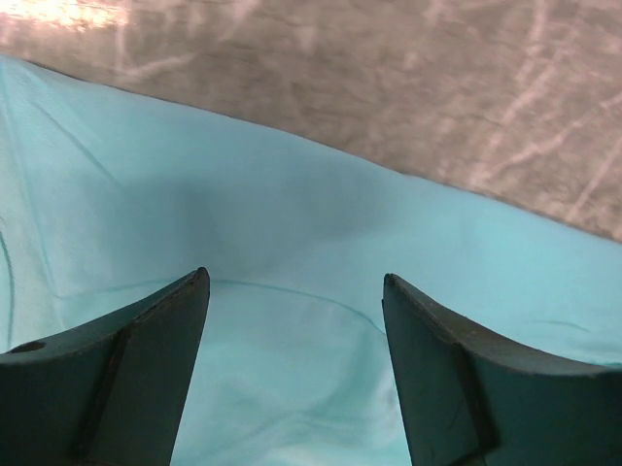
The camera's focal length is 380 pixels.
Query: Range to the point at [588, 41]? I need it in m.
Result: About 0.216 meters.
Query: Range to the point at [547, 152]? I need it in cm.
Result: Maybe 24.0 centimeters.
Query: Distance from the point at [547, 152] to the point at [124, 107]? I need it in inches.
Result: Around 9.5 inches.
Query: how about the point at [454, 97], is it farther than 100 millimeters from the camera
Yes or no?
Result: Yes
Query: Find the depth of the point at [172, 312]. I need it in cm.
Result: Around 11.3 centimeters.
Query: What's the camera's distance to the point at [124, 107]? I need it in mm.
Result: Roughly 146 millimeters.
